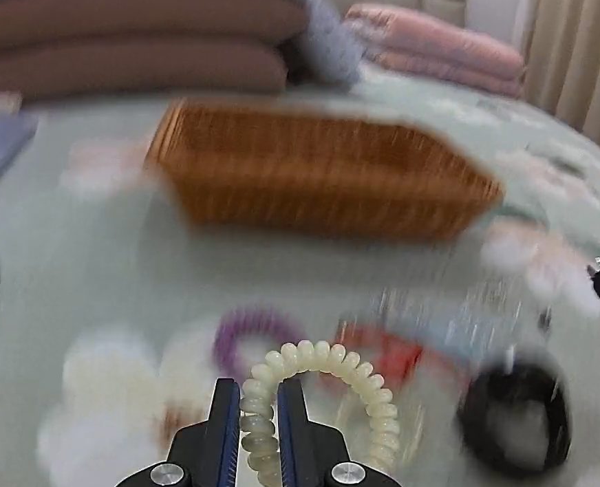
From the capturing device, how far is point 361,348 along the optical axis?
0.24 m

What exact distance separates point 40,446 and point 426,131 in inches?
17.93

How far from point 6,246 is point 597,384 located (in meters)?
0.46

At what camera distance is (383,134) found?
46.1 cm

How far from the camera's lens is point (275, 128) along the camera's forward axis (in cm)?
43.5

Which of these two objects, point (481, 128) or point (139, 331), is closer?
point (139, 331)

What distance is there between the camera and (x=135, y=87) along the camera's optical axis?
664mm

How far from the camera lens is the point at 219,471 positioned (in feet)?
0.23

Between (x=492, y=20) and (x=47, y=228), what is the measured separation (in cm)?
249.7

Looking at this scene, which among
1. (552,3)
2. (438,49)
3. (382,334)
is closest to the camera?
(382,334)

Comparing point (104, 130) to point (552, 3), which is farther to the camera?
point (552, 3)

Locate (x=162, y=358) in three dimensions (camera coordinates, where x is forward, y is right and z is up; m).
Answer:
(0.215, -0.074, -0.062)

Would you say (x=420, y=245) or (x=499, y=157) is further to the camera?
(x=499, y=157)

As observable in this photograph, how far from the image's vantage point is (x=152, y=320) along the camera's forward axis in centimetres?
23.7

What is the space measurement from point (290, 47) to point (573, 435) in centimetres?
82.4

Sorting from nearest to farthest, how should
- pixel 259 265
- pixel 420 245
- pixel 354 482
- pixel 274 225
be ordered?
pixel 354 482 < pixel 259 265 < pixel 274 225 < pixel 420 245

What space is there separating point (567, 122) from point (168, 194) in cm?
208.9

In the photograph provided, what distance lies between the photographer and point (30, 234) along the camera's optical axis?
29.1 cm

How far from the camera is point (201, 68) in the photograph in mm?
682

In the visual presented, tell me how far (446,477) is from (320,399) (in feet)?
0.26

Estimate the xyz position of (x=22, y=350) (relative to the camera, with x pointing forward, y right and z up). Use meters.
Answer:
(0.199, -0.157, -0.058)

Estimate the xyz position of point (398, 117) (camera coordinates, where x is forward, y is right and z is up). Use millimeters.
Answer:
(755, 185, 236)

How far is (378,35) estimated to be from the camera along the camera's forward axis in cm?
133.7
